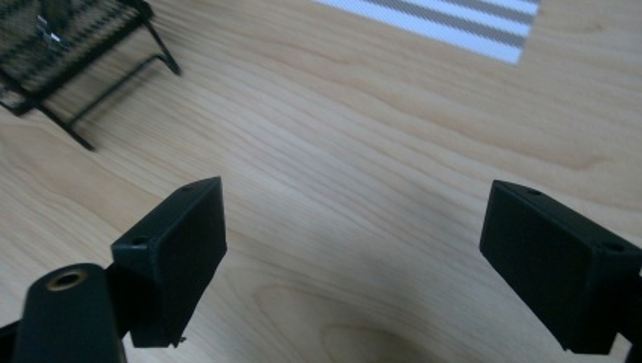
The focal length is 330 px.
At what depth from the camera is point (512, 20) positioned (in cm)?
20.0

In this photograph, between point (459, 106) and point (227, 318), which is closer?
point (227, 318)

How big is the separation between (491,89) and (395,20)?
0.075m

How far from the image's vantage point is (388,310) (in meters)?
0.125

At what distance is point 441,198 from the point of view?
0.146 m

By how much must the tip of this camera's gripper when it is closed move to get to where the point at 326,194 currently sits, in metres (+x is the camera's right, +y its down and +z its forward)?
(-0.006, -0.001, 0.037)

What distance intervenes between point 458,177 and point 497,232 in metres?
0.066

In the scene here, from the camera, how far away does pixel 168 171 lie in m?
0.160

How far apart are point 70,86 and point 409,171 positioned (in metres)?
0.197

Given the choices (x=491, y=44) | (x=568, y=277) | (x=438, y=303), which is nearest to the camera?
(x=568, y=277)

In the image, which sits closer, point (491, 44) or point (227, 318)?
point (227, 318)

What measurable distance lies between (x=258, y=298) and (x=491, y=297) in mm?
90

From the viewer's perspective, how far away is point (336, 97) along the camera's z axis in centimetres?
17.7

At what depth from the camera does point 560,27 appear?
195 mm

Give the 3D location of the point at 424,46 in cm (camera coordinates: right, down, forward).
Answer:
(6.1, -7.9, 19.3)

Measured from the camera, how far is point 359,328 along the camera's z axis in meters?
0.123

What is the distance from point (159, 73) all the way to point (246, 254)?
4.97 inches

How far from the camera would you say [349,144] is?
16.2cm

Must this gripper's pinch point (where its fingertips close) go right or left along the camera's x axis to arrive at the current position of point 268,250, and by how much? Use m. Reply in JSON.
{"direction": "left", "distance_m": 0.031}

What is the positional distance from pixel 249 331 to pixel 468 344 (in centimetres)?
8.1

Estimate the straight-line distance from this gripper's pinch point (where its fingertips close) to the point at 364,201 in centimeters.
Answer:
3.6

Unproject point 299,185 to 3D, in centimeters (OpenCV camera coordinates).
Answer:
(-1.0, 0.2, 15.3)

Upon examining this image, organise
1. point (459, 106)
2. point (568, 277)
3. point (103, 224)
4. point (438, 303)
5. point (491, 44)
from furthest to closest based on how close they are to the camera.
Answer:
point (491, 44), point (459, 106), point (103, 224), point (438, 303), point (568, 277)

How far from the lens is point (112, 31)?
0.160 meters

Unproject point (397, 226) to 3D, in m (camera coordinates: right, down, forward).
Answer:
(0.033, 0.019, 0.141)

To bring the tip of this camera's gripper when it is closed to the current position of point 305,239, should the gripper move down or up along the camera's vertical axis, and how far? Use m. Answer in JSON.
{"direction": "down", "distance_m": 0.018}

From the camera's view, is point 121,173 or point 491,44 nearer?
point 121,173
